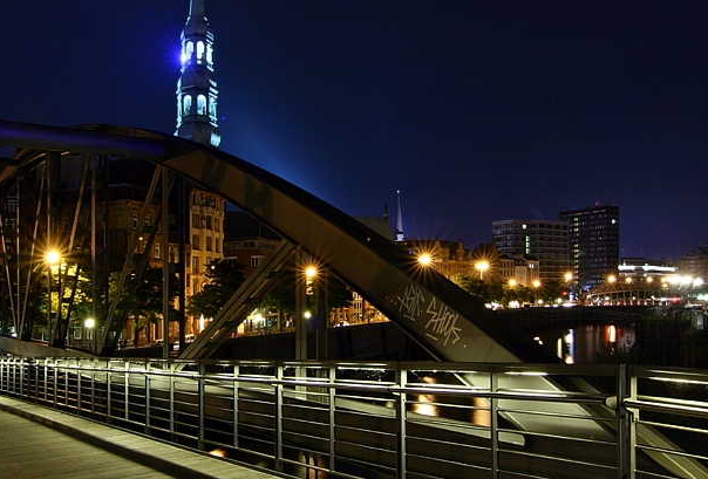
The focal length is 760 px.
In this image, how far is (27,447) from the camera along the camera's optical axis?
10.1 meters

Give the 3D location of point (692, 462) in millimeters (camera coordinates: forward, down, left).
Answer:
(6066, 1677, -2525)

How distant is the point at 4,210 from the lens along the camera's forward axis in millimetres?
28892

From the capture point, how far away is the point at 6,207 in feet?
95.1

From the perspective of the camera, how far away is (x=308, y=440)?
14.6 meters

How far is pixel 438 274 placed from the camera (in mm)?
11801

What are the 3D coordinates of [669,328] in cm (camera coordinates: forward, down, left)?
(7309, 810, -2851)

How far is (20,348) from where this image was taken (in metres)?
25.7

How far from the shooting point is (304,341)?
16014mm

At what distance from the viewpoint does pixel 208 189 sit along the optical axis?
53.2 ft

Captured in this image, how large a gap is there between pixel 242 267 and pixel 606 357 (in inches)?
1021

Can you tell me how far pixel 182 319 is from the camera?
1936 centimetres

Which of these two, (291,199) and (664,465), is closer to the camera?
(664,465)

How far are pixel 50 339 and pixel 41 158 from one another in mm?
6676

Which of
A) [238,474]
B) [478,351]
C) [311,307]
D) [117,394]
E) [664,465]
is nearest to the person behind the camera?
[664,465]

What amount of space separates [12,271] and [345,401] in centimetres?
3942

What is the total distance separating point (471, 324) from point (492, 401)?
4.41 metres

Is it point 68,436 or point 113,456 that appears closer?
point 113,456

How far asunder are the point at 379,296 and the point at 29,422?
686 centimetres

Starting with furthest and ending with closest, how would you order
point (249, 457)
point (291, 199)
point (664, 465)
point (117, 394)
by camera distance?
point (249, 457) > point (117, 394) > point (291, 199) > point (664, 465)

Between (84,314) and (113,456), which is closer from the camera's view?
(113,456)

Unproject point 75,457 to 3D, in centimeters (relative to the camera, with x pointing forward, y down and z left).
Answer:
(921, 272, 347)

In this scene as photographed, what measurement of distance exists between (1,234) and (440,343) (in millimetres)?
24461
